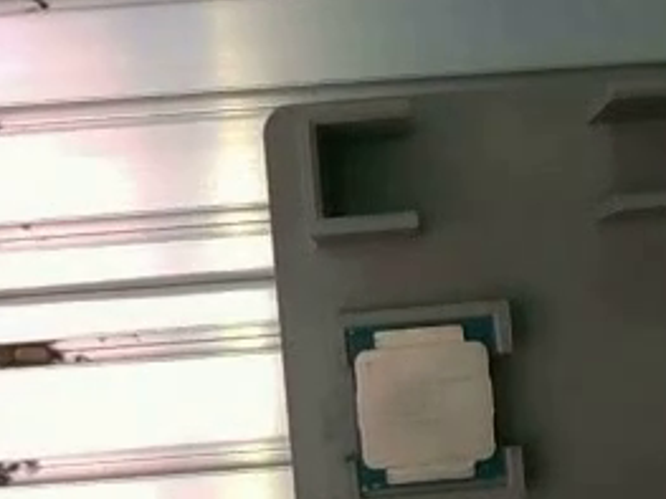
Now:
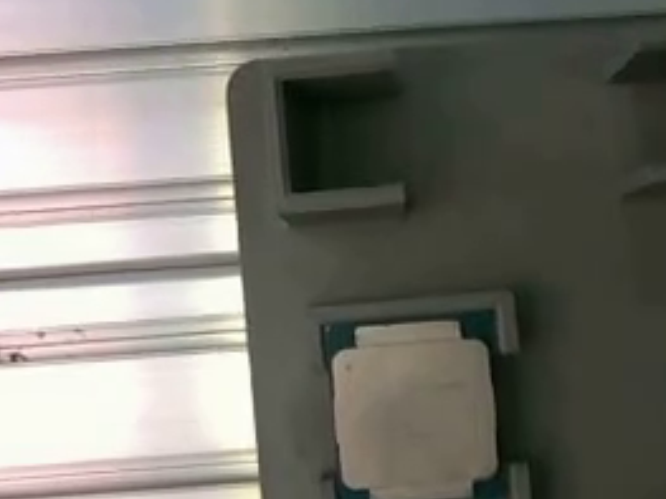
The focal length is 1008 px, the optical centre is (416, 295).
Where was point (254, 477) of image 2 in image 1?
[287, 461]
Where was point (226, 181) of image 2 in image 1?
[264, 207]
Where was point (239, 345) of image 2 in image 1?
[274, 347]
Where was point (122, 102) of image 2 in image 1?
[175, 140]
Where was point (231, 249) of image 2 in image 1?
[268, 265]
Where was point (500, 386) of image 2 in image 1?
[497, 381]
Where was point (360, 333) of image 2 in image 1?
[379, 336]
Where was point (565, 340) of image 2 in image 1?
[553, 343]
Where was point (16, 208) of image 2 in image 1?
[83, 231]
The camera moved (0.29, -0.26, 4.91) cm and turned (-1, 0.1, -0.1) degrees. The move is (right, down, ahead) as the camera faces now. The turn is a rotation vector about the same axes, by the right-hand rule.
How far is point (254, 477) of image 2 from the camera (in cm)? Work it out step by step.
Same point in image 1: (287, 461)
Lens distortion: small
With the camera's turn undone = (287, 461) rotated by (1, -0.1, 0.1) degrees = (285, 443)
Parallax in y = 443 - 477 = -34 px
Pixels from centre = 443 - 295 = 148 px
Depth = (focal length * move down - pixels from centre * move ahead) / parallax = (1008 * (-0.26) - 148 * 4.91) / (-34) = (-262.08 - 726.68) / (-34) = -988.76 / (-34) = 29.1 cm
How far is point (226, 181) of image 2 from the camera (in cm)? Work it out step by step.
Same point in image 1: (264, 207)
Lens distortion: small
With the camera's turn undone = (264, 207) rotated by (1, -0.1, 0.1) degrees = (262, 189)
Parallax in x = 262 - 226 = 36 px
Pixels from centre = 262 - 416 = -154 px
Depth = (focal length * move right - pixels from centre * move ahead) / parallax = (1008 * 0.29 - (-154) * 4.91) / 36 = (292.32 - (-756.14)) / 36 = 1048.46 / 36 = 29.1 cm
